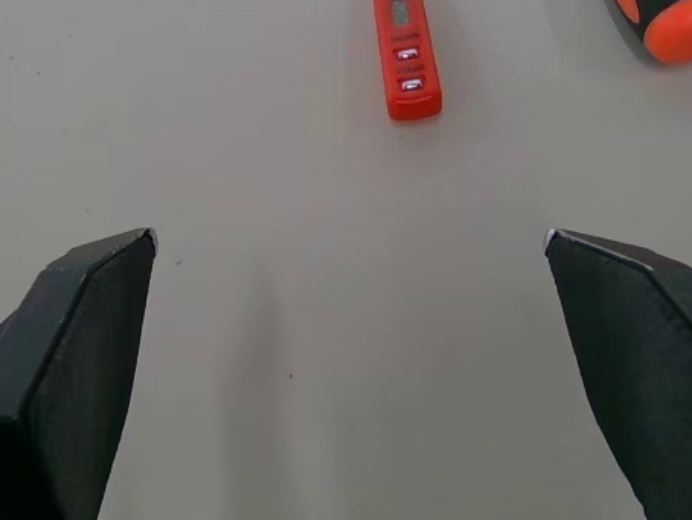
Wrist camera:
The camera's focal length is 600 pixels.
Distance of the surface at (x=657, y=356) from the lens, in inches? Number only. 3.0
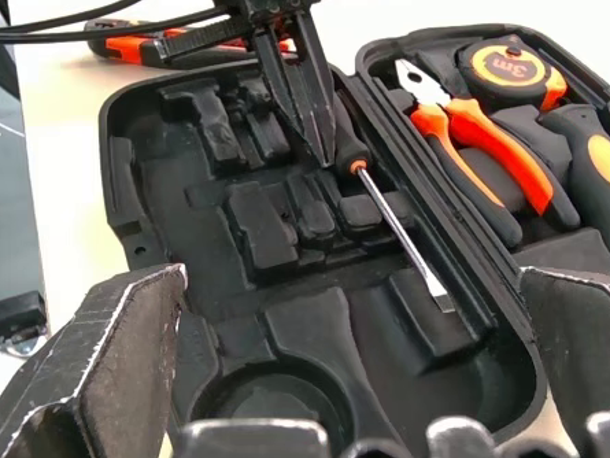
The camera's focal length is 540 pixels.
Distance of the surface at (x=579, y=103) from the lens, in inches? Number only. 12.9
